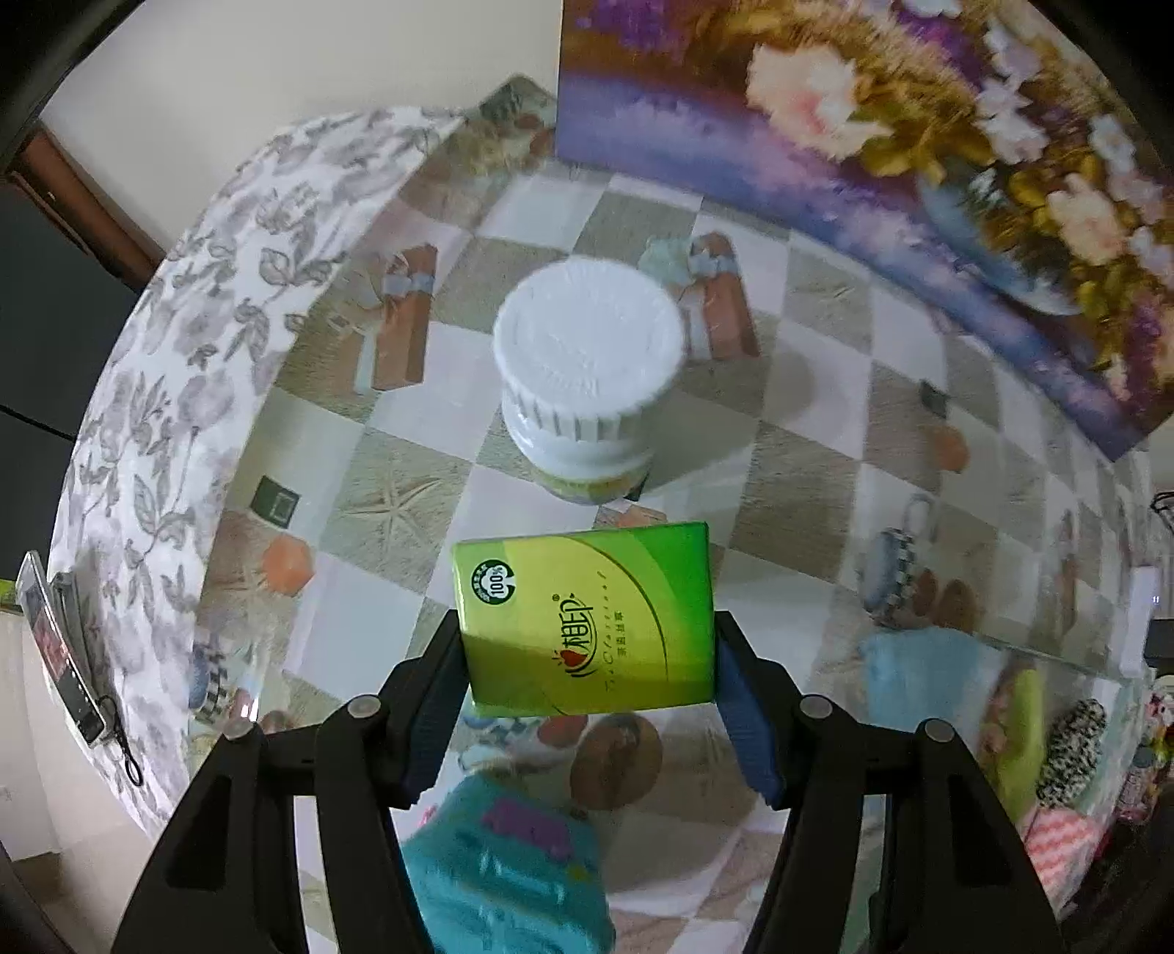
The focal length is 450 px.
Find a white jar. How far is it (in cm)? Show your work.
Pixel: (588, 339)
Opposite edges: (493, 349), (661, 402)
Size in pixels = sqrt((661 - 493)^2 + (402 - 349)^2) = 176 px
Actual size ≈ 4.4 cm
Distance = focal length * actual size / size in pixels = 450 * 4.4 / 176 = 11.3 cm
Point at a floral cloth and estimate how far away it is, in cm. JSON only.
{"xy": [266, 269], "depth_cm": 23.6}
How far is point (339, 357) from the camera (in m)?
0.204
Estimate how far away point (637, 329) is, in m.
0.108
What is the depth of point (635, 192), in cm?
24.0
